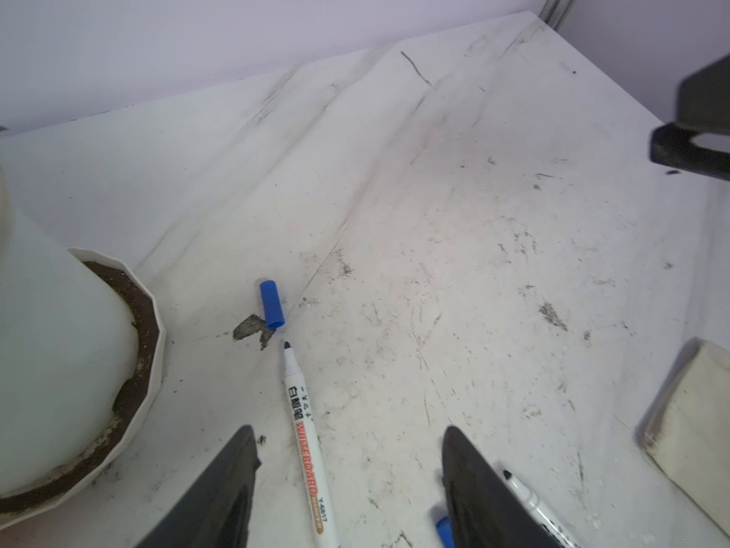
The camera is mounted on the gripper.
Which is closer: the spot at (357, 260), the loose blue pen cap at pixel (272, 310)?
The loose blue pen cap at pixel (272, 310), it seems.
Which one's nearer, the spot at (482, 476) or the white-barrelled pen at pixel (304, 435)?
The spot at (482, 476) is closer.
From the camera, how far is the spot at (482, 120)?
It's 0.379 m away.
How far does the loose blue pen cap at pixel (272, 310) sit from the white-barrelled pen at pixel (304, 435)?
Around 0.086 m.
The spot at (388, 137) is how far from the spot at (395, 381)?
Best guess: 0.244 m.
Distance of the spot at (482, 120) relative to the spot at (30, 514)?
Straight line: 0.490 m.
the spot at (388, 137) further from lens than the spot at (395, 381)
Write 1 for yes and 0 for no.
1
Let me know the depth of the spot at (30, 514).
Maybe 0.161 m.
